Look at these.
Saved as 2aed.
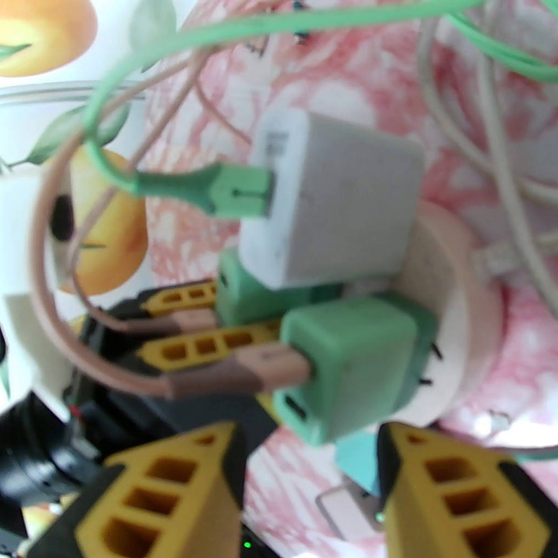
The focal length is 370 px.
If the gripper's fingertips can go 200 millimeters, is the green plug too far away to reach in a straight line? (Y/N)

N.

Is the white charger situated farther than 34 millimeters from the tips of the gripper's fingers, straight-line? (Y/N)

Y.

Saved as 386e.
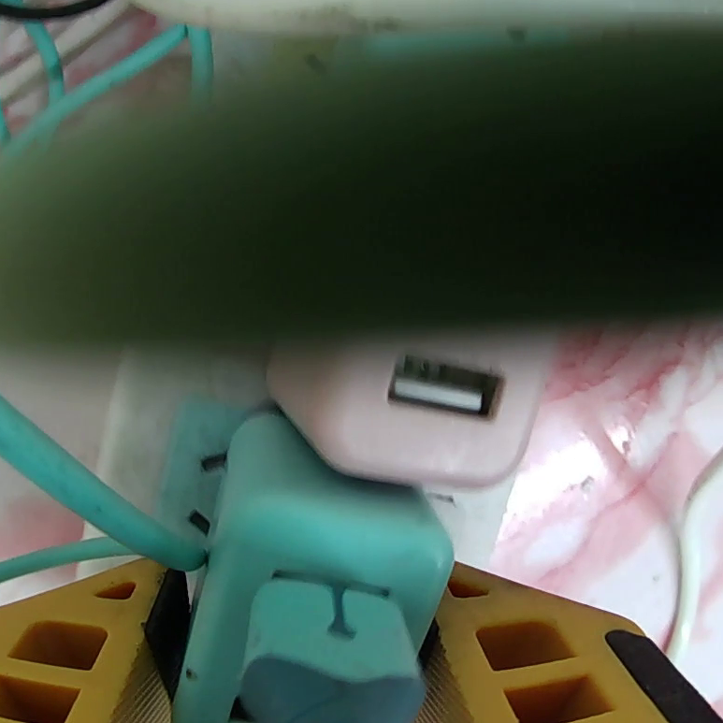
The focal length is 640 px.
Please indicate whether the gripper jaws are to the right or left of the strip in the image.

Right.

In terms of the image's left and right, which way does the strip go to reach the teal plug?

Right.

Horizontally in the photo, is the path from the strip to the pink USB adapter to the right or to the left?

Right.

